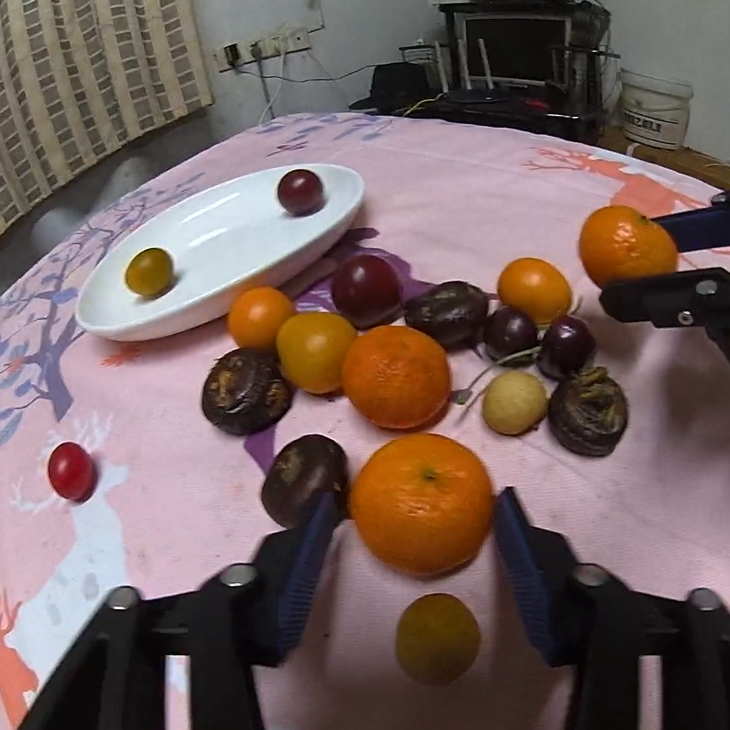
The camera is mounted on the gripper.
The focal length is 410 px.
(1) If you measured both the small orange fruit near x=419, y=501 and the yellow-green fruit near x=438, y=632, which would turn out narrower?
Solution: the yellow-green fruit
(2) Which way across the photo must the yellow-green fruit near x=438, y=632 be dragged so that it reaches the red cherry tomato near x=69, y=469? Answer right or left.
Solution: left
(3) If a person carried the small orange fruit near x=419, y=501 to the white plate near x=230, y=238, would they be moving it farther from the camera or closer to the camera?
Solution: farther
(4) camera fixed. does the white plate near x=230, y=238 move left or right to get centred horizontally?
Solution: right
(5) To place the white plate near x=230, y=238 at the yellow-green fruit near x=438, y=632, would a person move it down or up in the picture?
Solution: down
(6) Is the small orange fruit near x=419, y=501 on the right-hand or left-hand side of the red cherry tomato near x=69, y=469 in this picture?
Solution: right
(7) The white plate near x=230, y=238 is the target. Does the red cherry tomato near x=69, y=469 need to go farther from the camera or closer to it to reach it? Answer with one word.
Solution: farther
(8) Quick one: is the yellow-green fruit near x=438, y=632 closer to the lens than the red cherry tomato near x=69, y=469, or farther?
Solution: closer
